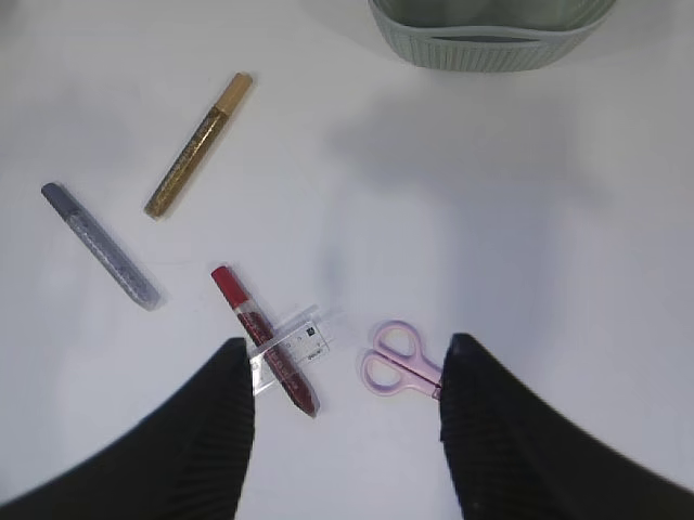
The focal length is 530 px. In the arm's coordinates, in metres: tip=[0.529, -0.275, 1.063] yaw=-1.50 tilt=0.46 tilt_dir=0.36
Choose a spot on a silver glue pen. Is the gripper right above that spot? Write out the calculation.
Silver glue pen: pixel (88, 230)
Where the gripper would land: (390, 278)
Offset right in the image: about -0.234 m
Offset up in the image: about 0.038 m
Image right, in the arm's axes = (cos(yaw), sin(yaw)) = (cos(-1.50), sin(-1.50)) = (0.071, -0.997)
Image up, in the arm's axes = (-sin(yaw), cos(yaw)) = (0.997, 0.071)
Move = offset right * image right + offset up * image up = -0.234 * (0.071, -0.997) + 0.038 * (0.997, 0.071) = (0.021, 0.236) m
New position = tip + move = (0.529, -0.275) + (0.021, 0.236) = (0.550, -0.039) m
Length of the move = sqrt(0.021^2 + 0.236^2) = 0.237 m
Lined up (within 0.02 m)? 0.237 >= 0.02, so no
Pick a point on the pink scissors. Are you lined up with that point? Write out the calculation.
Pink scissors: pixel (420, 376)
Where the gripper would land: (390, 278)
Offset right in the image: about 0.021 m
Offset up in the image: about -0.070 m
Image right, in the arm's axes = (cos(yaw), sin(yaw)) = (cos(-1.50), sin(-1.50)) = (0.071, -0.997)
Image up, in the arm's axes = (-sin(yaw), cos(yaw)) = (0.997, 0.071)
Move = offset right * image right + offset up * image up = 0.021 * (0.071, -0.997) + (-0.070) * (0.997, 0.071) = (-0.068, -0.026) m
New position = tip + move = (0.529, -0.275) + (-0.068, -0.026) = (0.461, -0.301) m
Length of the move = sqrt((-0.068)^2 + (-0.026)^2) = 0.073 m
Lined up (within 0.02 m)? 0.073 >= 0.02, so no
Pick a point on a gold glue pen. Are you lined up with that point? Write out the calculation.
Gold glue pen: pixel (215, 119)
Where the gripper would land: (390, 278)
Offset right in the image: about -0.132 m
Offset up in the image: about 0.122 m
Image right, in the arm's axes = (cos(yaw), sin(yaw)) = (cos(-1.50), sin(-1.50)) = (0.071, -0.997)
Image up, in the arm's axes = (-sin(yaw), cos(yaw)) = (0.997, 0.071)
Move = offset right * image right + offset up * image up = -0.132 * (0.071, -0.997) + 0.122 * (0.997, 0.071) = (0.112, 0.140) m
New position = tip + move = (0.529, -0.275) + (0.112, 0.140) = (0.641, -0.135) m
Length of the move = sqrt(0.112^2 + 0.140^2) = 0.179 m
Lined up (within 0.02 m)? 0.179 >= 0.02, so no
